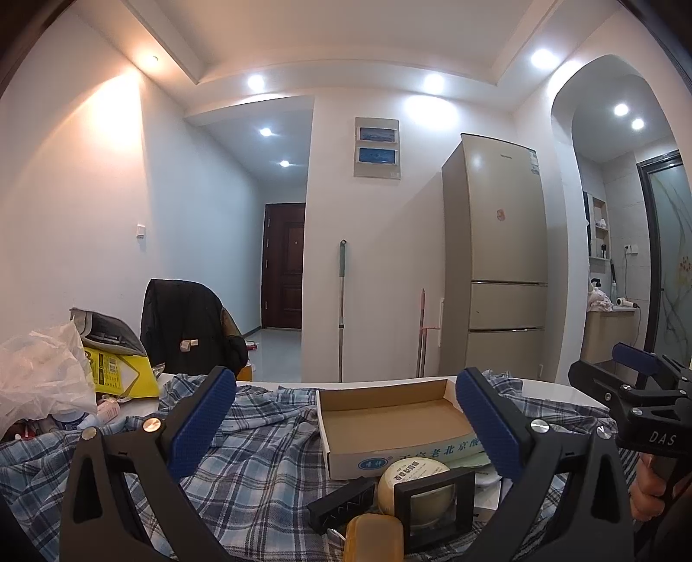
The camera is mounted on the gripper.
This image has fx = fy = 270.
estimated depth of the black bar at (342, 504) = 17.5 centimetres.
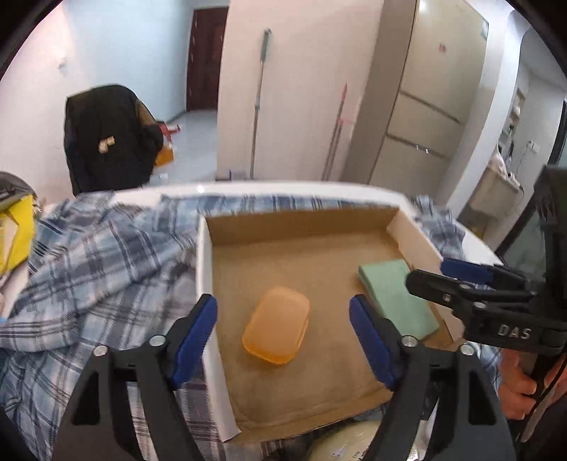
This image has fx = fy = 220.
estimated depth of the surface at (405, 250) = 24.7 centimetres.
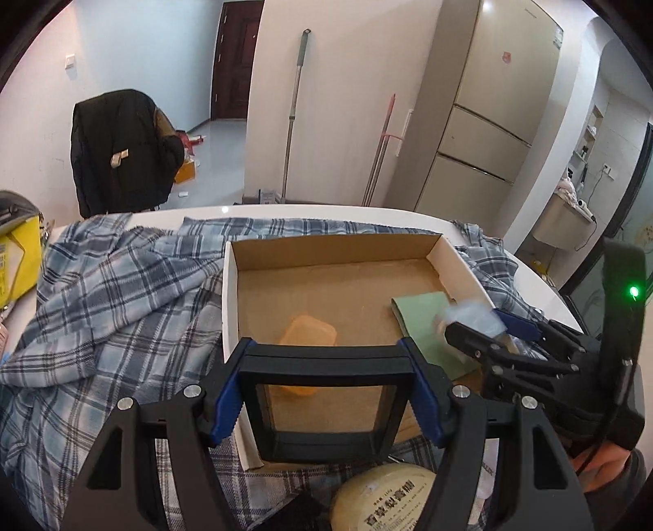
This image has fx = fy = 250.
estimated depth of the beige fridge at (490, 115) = 76.4 centimetres.
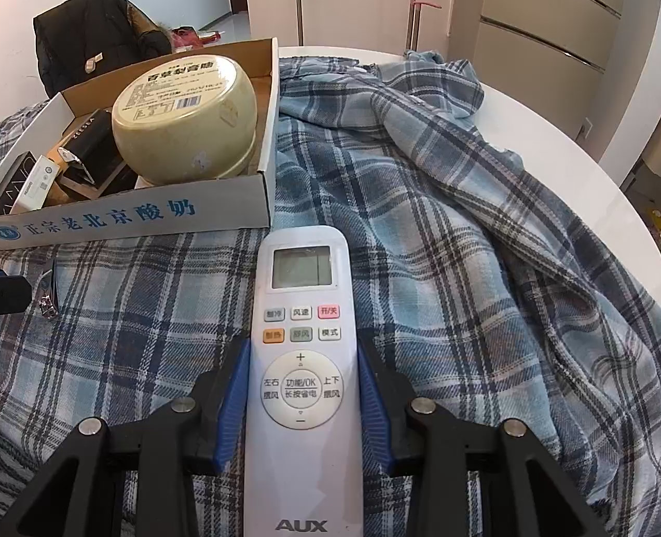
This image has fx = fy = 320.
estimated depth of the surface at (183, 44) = 180.4 centimetres.
